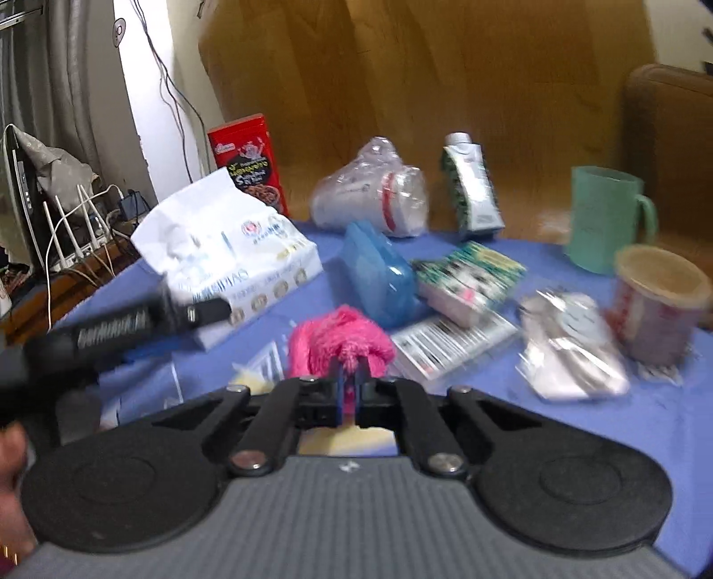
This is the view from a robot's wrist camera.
**Any idea how far point (73, 282) is from point (443, 123)? Use m. Answer in JSON.**
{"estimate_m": 0.789}

**Which is closer to where the photo was taken from, point (108, 56) or the foil pouch? Answer in JSON.**
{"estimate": "foil pouch"}

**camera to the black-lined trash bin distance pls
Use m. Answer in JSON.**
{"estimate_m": null}

**Find a barcode packet. Give the pixel, then the depth in m. Answer in JSON.**
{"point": [450, 343], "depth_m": 0.210}

**Find the blue plastic case. Give the pixel, then the depth in m. Answer in JSON.**
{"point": [379, 271], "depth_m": 0.239}

**Checking: how far is point (225, 156) from point (488, 345)? Use m. Answer in JSON.**
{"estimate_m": 0.424}

